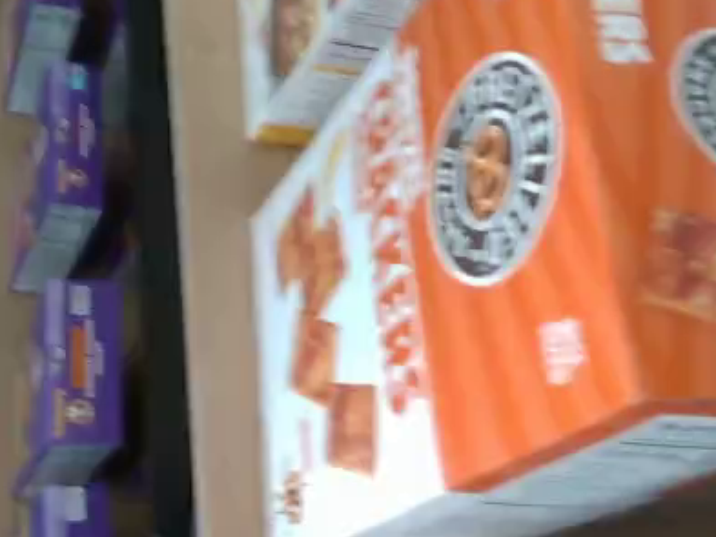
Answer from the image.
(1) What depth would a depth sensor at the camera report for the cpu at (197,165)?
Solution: not visible
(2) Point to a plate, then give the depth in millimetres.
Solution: can't see any plate
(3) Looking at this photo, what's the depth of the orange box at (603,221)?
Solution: 226 mm
